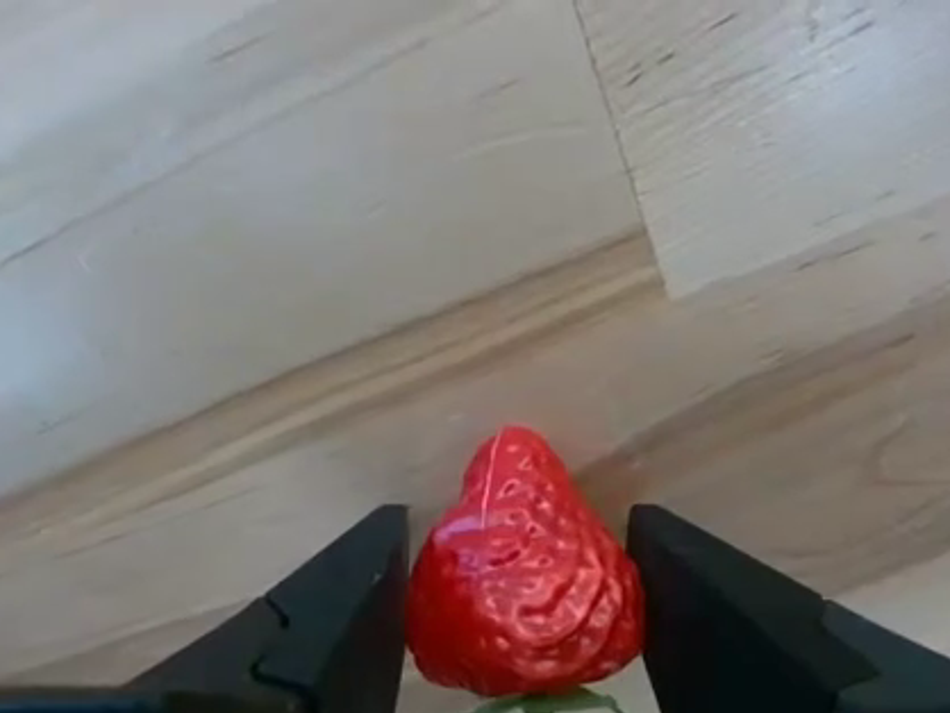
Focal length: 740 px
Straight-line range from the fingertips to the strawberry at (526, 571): 1.9cm.
